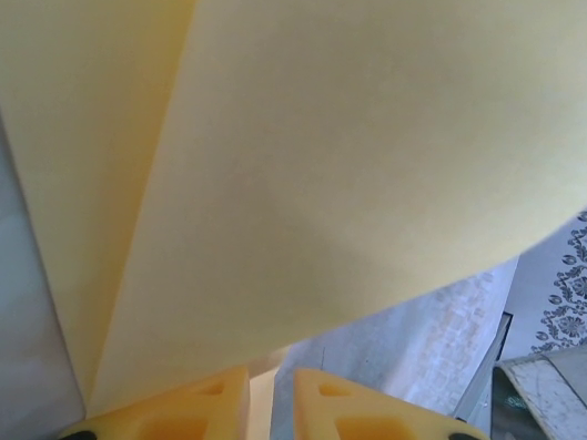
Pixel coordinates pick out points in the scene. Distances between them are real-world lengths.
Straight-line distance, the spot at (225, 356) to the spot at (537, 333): 662 mm.
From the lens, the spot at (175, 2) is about 56 mm away.
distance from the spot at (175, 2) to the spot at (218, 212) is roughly 29 mm
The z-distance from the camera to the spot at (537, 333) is 620 mm.
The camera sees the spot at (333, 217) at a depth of 74 mm.
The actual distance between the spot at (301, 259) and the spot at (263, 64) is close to 32 mm.
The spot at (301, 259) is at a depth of 74 mm.
